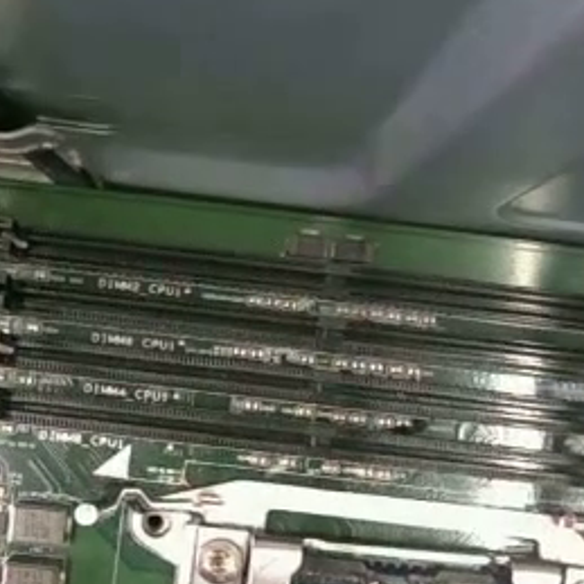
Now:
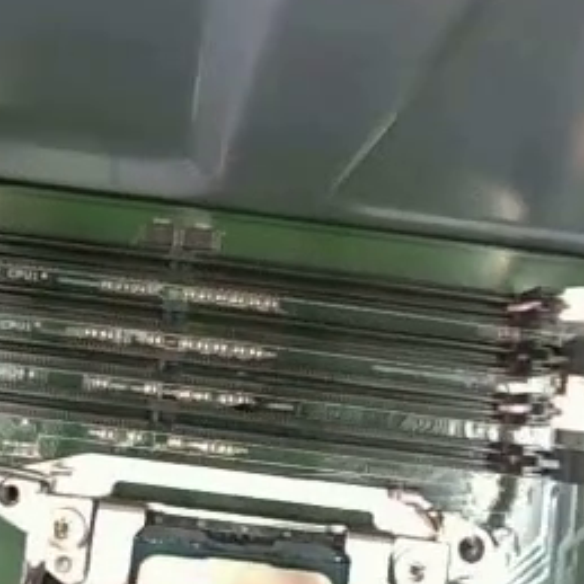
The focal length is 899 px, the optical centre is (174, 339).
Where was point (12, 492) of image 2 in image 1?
[158, 522]
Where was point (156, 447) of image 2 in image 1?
[310, 473]
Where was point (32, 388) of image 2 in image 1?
[179, 412]
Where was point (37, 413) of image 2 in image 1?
[184, 438]
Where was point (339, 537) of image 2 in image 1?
[504, 568]
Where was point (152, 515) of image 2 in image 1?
[310, 546]
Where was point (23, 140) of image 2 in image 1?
[173, 148]
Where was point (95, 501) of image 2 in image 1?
[250, 533]
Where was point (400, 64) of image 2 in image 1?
out of view
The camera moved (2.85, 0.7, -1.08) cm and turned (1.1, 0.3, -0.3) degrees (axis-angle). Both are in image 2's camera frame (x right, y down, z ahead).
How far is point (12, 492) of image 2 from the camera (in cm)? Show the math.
Match in image 1: (158, 522)
Lens distortion: small
With the camera's turn undone = (158, 522) rotated by (-1.1, -0.3, 0.3) degrees = (152, 540)
Shift in x = 152 − 12 = 140 px
Pixels from centre = 152 − 174 = -22 px
Depth = (focal length × move right − pixels from centre × move ahead) / shift = (899 × 2.85 − (-22) × (-1.08)) / 140 = (2562.15 − 23.76) / 140 = 2538.39 / 140 = 18.1 cm
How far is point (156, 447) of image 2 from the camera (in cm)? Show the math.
Match in image 1: (310, 473)
Lens distortion: small
With the camera's turn undone = (310, 473) rotated by (-1.1, -0.3, 0.3) degrees = (305, 491)
Shift in x = 305 − 156 = 149 px
Pixels from centre = 305 − 174 = 131 px
Depth = (focal length × move right − pixels from centre × move ahead) / shift = (899 × 2.85 − 131 × (-1.08)) / 149 = (2562.15 − (-141.48)) / 149 = 2703.63 / 149 = 18.1 cm
